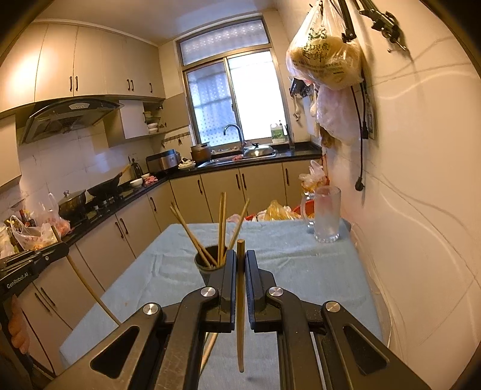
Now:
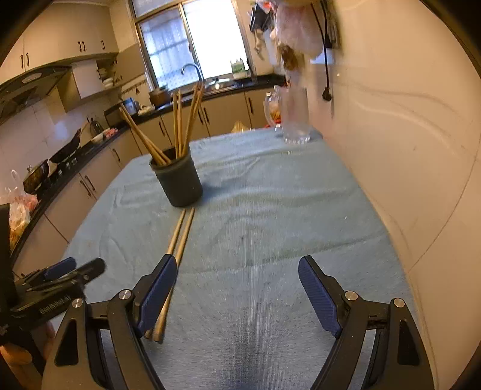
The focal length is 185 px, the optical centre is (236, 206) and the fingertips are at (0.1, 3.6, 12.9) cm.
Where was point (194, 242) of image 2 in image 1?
[226, 334]
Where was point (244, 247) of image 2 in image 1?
[265, 344]
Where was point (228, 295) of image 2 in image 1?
[247, 377]
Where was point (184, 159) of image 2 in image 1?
[223, 267]
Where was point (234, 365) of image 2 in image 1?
out of view
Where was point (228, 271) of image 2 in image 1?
[250, 360]
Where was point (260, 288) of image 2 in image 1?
[271, 376]
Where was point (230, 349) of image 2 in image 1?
out of view
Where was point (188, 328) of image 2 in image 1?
out of view
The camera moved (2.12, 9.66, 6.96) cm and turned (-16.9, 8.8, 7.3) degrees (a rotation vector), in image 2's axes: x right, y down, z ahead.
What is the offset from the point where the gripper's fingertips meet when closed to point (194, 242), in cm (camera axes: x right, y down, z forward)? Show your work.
In image 1: (226, 334)
Lens distortion: too large to triangulate
Estimated depth ≈ 28.4 cm
Right of the camera ≈ -6.8 cm
Down from the camera ≈ 5.7 cm
Offset = (right, down, depth) − fingertips = (-6.8, 5.7, 28.4) − (0.1, 3.6, 12.9) = (-6.9, 2.1, 15.5) cm
Between the fingers? no
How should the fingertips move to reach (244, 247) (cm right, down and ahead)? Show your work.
In image 1: (265, 344)
Lens distortion: too large to triangulate
Estimated depth ≈ 25.9 cm
Right of the camera = (x − centre x) × depth / focal length = (244 − 236) × 25.9 / 185 = 1.1 cm
Down from the camera = (y − centre y) × depth / focal length = (247 − 206) × 25.9 / 185 = 5.7 cm
Offset = (right, down, depth) − fingertips = (1.1, 5.7, 25.9) − (0.1, 3.6, 12.9) = (1.0, 2.1, 13.0) cm
Between the fingers? no
